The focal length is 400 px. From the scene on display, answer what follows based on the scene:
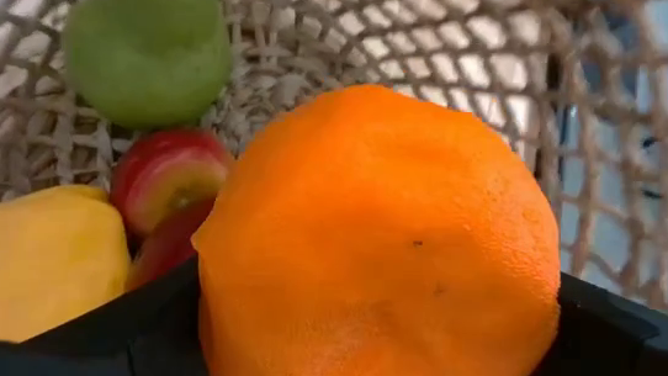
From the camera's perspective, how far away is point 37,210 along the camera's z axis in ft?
0.468

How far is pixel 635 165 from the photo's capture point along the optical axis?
0.181m

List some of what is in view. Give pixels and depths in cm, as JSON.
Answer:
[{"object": "yellow pepper", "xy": [30, 260], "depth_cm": 13.2}, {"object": "orange", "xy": [380, 248], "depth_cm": 6.9}, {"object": "green fruit", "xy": [149, 43], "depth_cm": 17.1}, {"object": "red apple", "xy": [170, 174], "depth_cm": 17.4}]

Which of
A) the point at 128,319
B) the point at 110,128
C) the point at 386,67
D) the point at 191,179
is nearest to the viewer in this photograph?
the point at 128,319

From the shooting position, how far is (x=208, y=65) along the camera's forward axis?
19.4 cm

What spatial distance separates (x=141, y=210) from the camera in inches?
6.59

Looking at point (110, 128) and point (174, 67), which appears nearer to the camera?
point (174, 67)

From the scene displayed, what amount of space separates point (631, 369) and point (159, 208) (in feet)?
0.530

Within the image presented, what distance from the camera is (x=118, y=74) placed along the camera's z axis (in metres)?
0.174

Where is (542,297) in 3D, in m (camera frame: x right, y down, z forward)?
(0.037, 0.020, 0.072)

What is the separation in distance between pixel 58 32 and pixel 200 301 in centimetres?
19.5

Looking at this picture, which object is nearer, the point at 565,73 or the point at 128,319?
the point at 128,319

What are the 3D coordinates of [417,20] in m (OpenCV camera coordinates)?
(0.049, -0.100, 0.240)

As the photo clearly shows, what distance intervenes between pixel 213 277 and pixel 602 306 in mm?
69

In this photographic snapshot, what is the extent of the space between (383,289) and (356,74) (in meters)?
0.241

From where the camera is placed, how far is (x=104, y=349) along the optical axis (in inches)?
2.08

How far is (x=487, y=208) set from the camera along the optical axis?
6.9 centimetres

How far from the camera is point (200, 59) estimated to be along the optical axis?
18.8 cm
